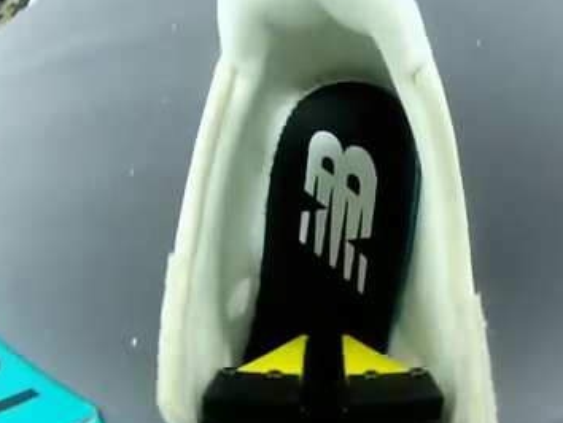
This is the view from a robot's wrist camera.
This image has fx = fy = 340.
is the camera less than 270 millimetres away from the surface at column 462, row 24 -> Yes
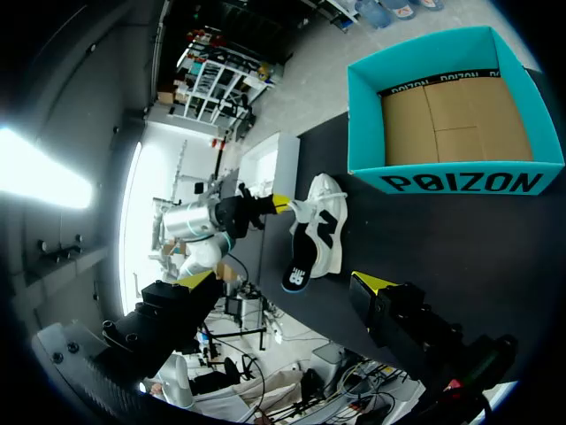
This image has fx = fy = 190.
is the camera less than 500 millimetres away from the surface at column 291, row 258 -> No
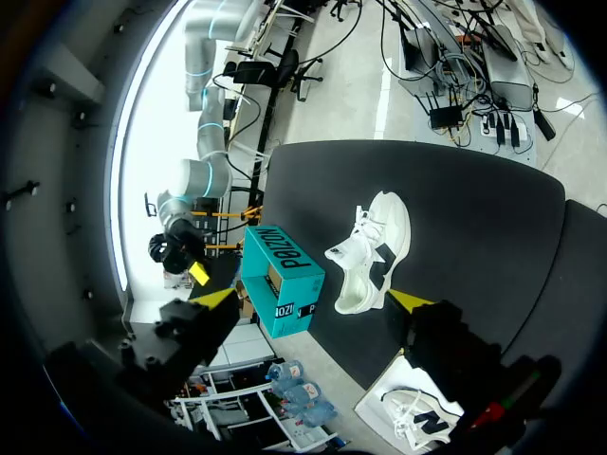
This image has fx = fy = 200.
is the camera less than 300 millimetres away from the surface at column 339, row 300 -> No
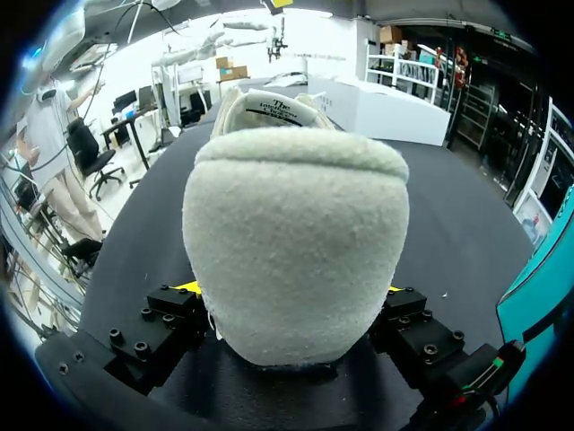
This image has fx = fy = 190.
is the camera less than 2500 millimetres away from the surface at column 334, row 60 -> No
